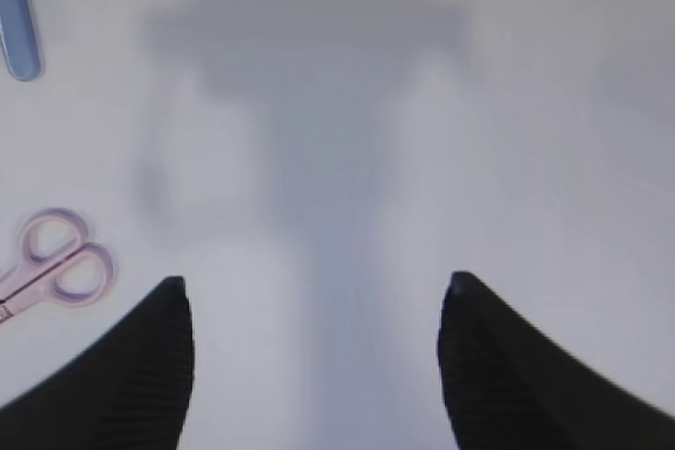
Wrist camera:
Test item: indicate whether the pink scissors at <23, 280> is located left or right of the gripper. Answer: Left.
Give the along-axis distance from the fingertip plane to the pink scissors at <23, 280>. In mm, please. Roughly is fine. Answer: 157 mm.
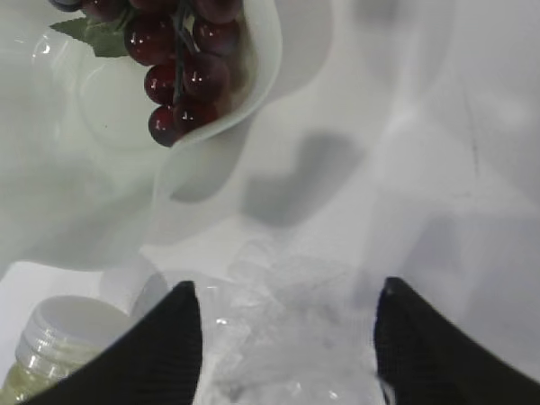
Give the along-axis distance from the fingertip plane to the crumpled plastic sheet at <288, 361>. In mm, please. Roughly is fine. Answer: 32 mm.
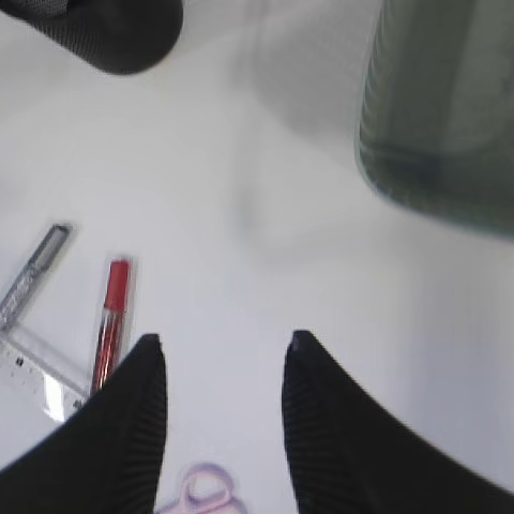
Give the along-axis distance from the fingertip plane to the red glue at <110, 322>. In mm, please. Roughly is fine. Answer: 198 mm.
